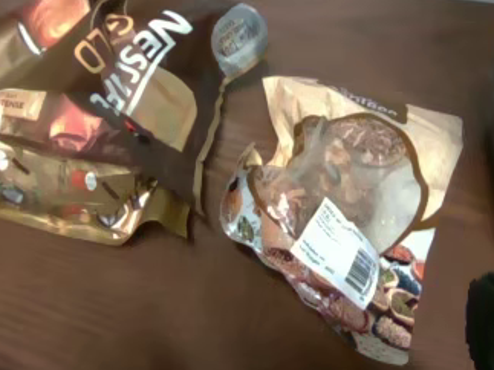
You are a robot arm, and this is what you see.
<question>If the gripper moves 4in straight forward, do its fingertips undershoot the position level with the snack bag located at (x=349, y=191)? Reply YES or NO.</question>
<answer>YES.</answer>
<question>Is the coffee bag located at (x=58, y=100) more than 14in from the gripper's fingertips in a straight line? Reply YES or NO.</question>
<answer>NO.</answer>
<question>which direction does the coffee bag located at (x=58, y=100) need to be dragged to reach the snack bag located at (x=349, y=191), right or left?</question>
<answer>Right.</answer>
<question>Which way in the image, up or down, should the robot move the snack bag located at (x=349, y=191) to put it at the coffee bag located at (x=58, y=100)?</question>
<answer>Up.</answer>
